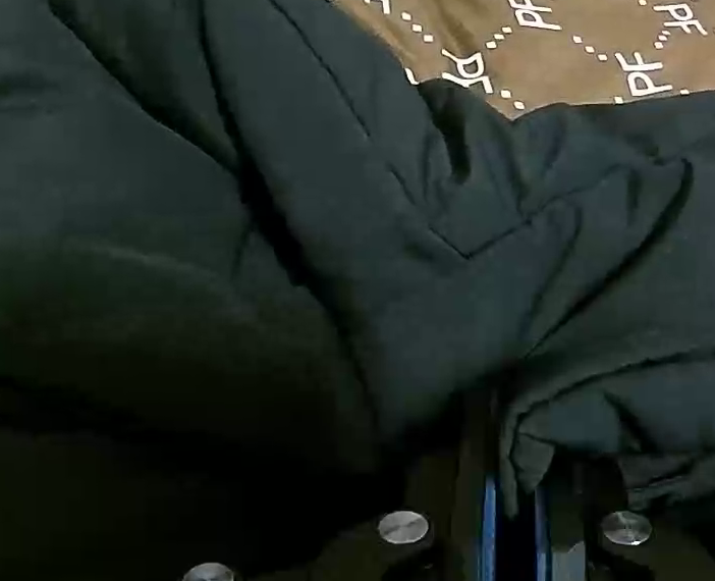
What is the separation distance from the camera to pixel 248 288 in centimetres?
12.5

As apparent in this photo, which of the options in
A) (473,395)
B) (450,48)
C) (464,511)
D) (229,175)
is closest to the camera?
(464,511)

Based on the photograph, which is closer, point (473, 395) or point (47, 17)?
point (473, 395)

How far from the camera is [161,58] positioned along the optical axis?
13.4 centimetres

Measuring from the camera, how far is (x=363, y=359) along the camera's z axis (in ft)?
0.39

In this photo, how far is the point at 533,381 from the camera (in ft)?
0.35

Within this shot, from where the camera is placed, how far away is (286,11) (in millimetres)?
136

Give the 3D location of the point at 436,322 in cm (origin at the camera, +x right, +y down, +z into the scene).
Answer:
(1.5, 0.6, 11.8)

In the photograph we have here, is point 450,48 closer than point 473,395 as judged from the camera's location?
No

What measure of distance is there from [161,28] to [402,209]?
0.239 ft

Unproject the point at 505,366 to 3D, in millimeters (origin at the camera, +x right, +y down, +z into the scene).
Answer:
(28, 14, 115)

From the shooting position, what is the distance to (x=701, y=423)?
105 millimetres

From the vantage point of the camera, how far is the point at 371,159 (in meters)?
0.12

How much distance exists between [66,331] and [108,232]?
2.2 centimetres

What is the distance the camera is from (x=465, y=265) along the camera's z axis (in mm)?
120

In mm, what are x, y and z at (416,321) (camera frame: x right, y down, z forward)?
(11, 6, 118)

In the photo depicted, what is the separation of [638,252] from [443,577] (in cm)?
7.8

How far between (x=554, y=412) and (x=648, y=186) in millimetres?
56

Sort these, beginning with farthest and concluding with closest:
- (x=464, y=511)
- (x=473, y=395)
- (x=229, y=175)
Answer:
(x=229, y=175) > (x=473, y=395) > (x=464, y=511)

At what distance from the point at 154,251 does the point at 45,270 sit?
23 mm

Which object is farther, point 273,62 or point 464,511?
point 273,62

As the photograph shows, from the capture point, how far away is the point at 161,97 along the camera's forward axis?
5.34 inches
